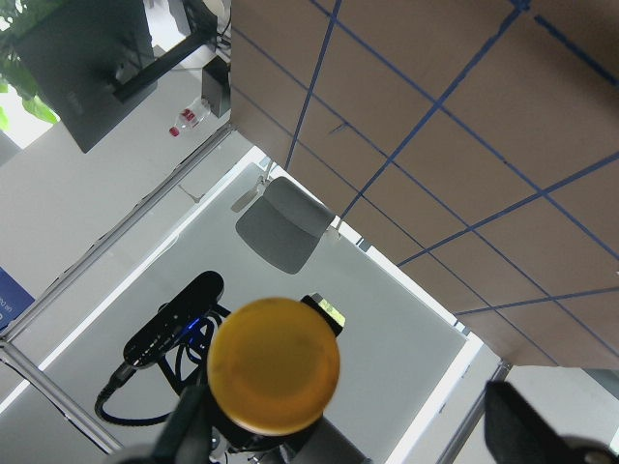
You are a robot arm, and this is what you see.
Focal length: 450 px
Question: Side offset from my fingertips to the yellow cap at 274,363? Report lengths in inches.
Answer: Left: 0.9 inches

